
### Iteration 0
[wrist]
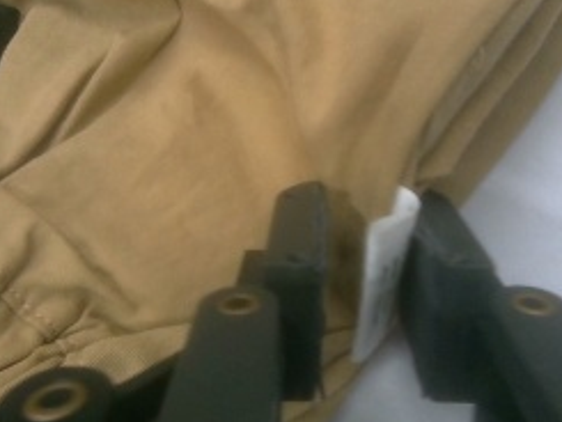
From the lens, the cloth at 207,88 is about 13 centimeters away.

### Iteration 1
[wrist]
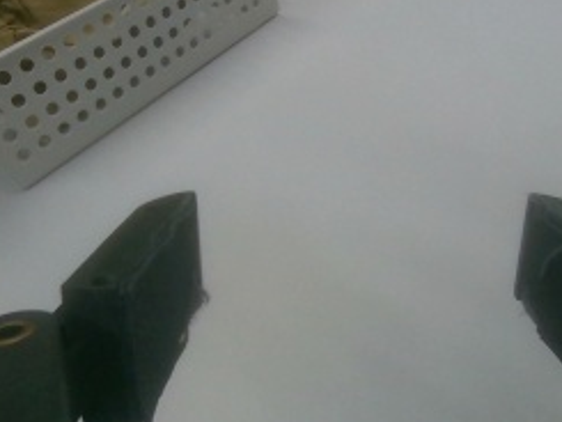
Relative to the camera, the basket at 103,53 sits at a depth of 33 centimeters.
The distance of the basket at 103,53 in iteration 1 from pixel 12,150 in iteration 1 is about 8 centimeters.

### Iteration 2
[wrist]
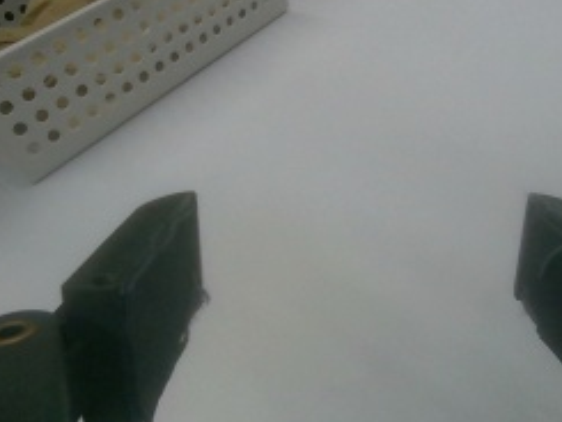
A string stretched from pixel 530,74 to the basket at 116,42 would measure 27 centimeters.
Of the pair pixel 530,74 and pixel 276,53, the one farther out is pixel 276,53.
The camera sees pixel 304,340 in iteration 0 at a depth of 7 centimeters.
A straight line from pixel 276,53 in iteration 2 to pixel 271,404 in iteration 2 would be 28 centimeters long.
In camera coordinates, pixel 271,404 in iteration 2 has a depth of 19 centimeters.
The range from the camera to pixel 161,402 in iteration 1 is 21 centimeters.
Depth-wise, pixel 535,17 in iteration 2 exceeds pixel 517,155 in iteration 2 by 10 centimeters.
